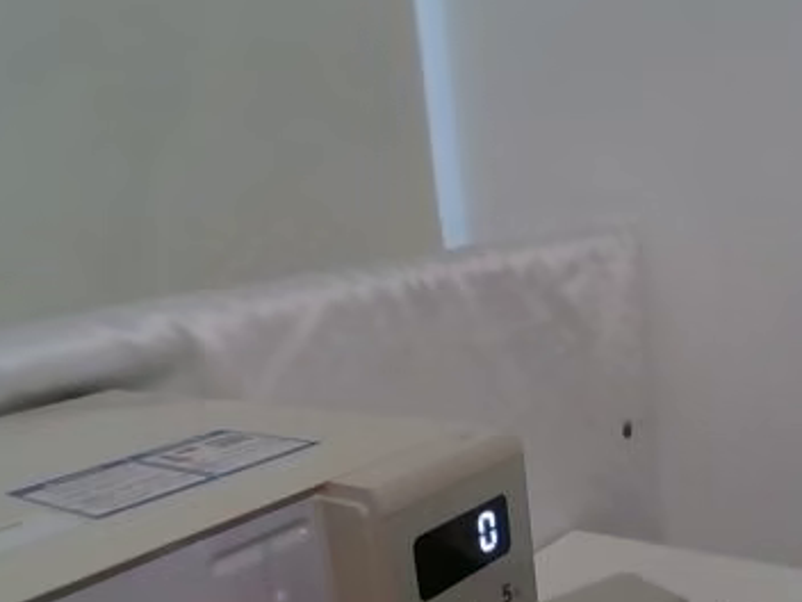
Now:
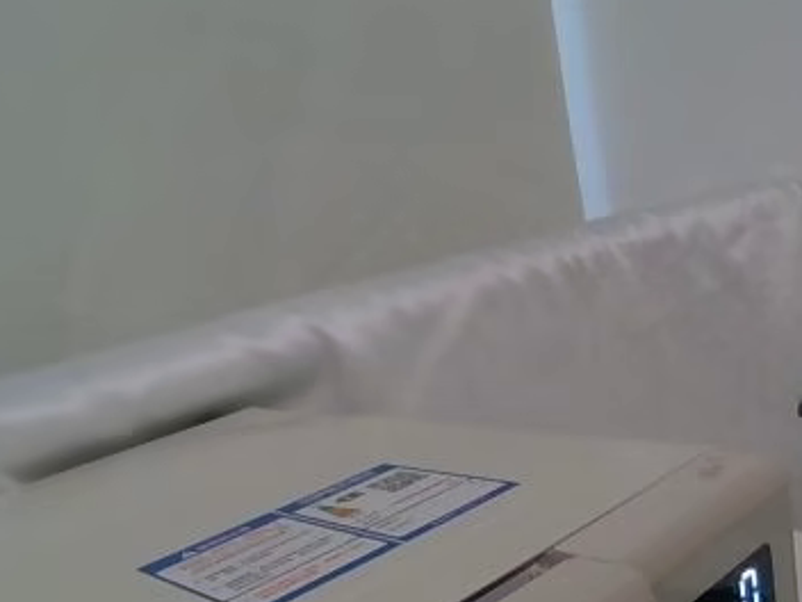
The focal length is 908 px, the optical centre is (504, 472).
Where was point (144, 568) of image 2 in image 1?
[12, 493]
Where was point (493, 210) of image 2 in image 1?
[357, 236]
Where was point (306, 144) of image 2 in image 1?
[182, 163]
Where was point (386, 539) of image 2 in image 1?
[208, 475]
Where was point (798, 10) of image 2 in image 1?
[632, 83]
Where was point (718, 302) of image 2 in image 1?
[552, 330]
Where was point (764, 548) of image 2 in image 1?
[500, 497]
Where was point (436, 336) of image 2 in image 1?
[288, 341]
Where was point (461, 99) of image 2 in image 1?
[331, 133]
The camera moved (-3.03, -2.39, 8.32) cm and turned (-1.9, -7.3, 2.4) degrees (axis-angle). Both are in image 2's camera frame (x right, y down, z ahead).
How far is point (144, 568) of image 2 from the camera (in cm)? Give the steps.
In image 1: (12, 493)
Lens distortion: small
Without the rotation = (12, 493) rotated by (1.9, 7.3, -2.4) degrees = (153, 480)
Shift in y = 480 - 568 = -88 px
Pixels from centre = 480 - 472 = 8 px
Depth = (focal length * move down - pixels from centre * move ahead) / shift = (908 * (-2.39) - 8 * 8.32) / (-88) = (-2170.12 - 66.56) / (-88) = -2236.68 / (-88) = 25.4 cm
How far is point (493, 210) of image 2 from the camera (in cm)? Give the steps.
In image 1: (357, 236)
Lens distortion: small
Without the rotation = (357, 236) rotated by (1.9, 7.3, -2.4) degrees = (463, 211)
Shift in x = 463 - 493 = -30 px
Pixels from centre = 463 - 504 = -41 px
Depth = (focal length * move right - pixels from centre * move ahead) / shift = (908 * (-3.03) - (-41) * 8.32) / (-30) = (-2751.24 - (-341.12)) / (-30) = -2410.12 / (-30) = 80.3 cm
